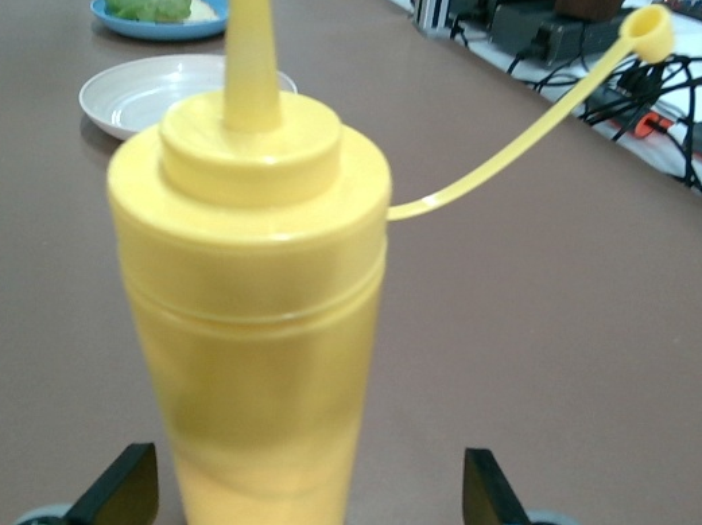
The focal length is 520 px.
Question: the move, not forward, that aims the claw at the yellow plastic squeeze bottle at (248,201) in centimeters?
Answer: Left 0.9 centimetres, then up 8.0 centimetres

